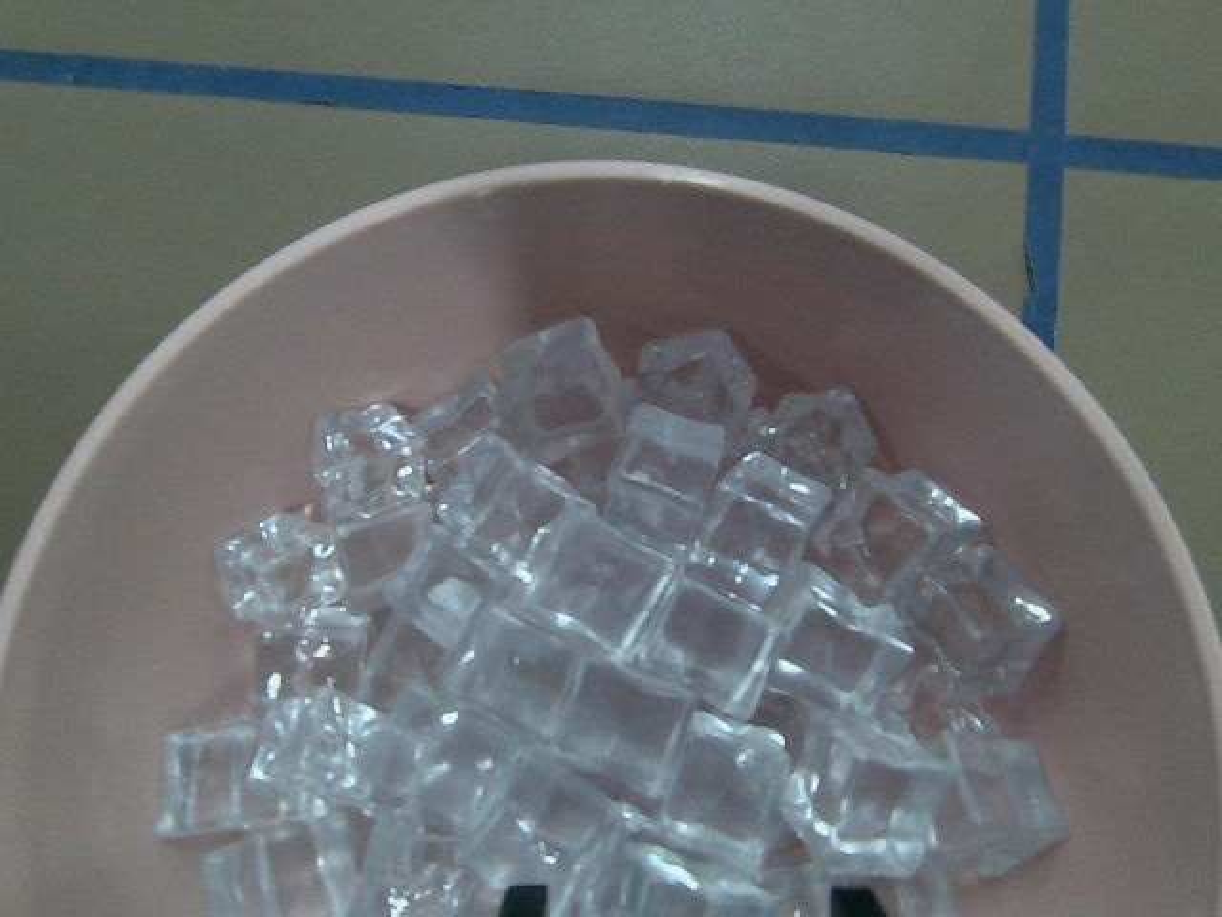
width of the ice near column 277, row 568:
1.0 inches
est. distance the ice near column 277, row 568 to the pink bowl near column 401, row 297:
2.6 inches
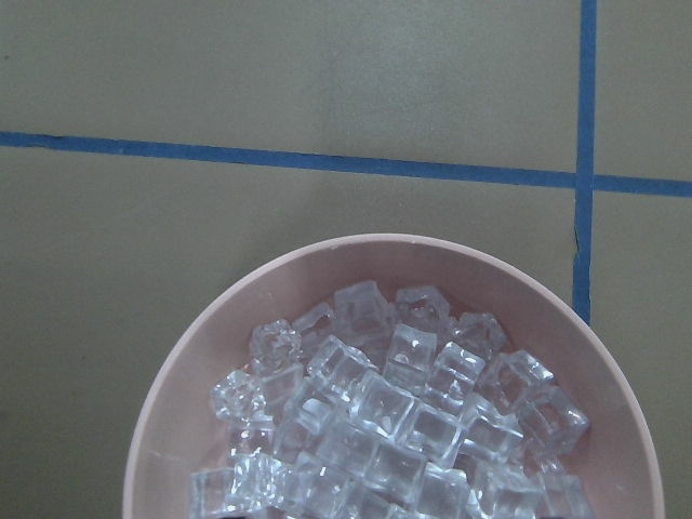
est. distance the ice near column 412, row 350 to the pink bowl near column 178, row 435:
4.4 inches
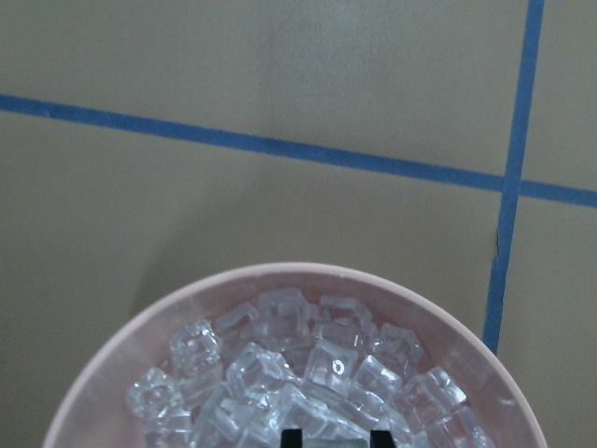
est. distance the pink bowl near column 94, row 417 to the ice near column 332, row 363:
4.2 inches
